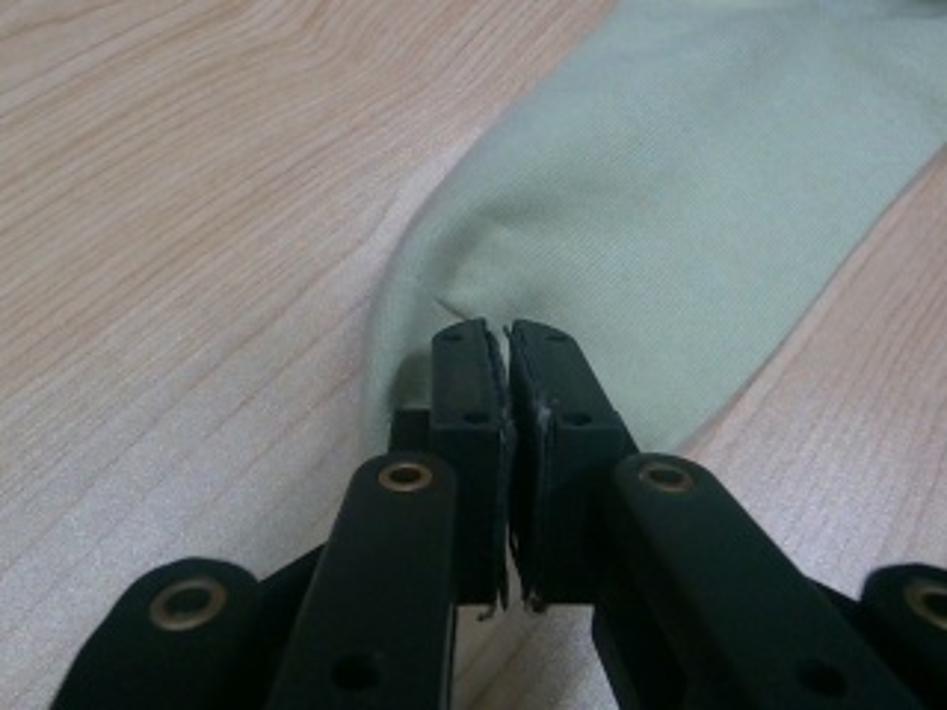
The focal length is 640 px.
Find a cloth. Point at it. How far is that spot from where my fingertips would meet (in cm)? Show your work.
Where the fingertips would meet: at (493, 398), depth ≈ 11.4 cm
Cloth: at (652, 214), depth ≈ 11.7 cm
Ahead = object depth - fingertip depth = 11.7 - 11.4 = 0.3 cm
Right of the fingertips ≈ 2.9 cm
Down from the fingertips ≈ -3.3 cm
Distance = sqrt(ahead^2 + right^2 + down^2) = sqrt(0.3^2 + 2.9^2 + (-3.3)^2) = 4.4 cm
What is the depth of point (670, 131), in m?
0.129
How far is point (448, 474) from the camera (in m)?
0.071
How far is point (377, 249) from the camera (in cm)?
12.7
